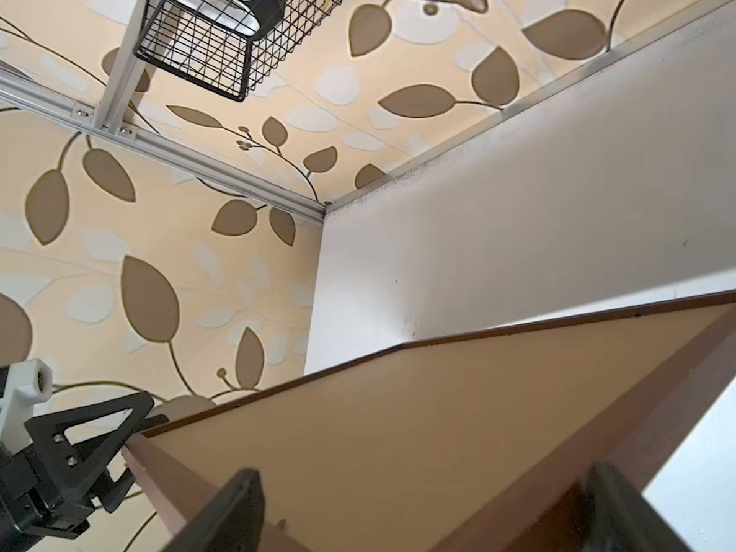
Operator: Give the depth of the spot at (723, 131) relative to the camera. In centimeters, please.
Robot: 34.1 centimeters.
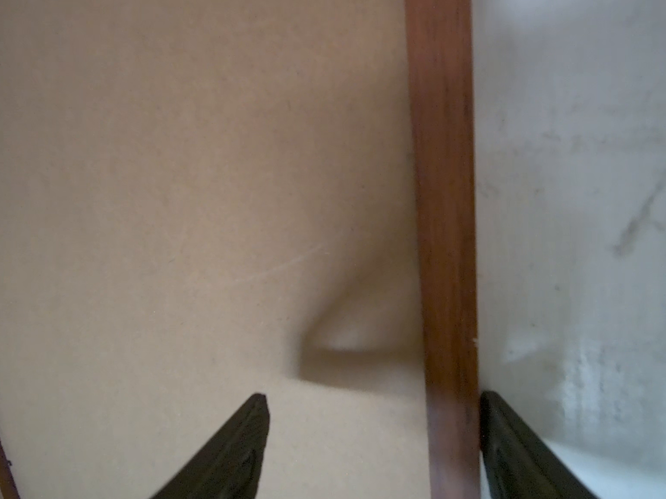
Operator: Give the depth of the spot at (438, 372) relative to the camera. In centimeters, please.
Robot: 8.6 centimeters.
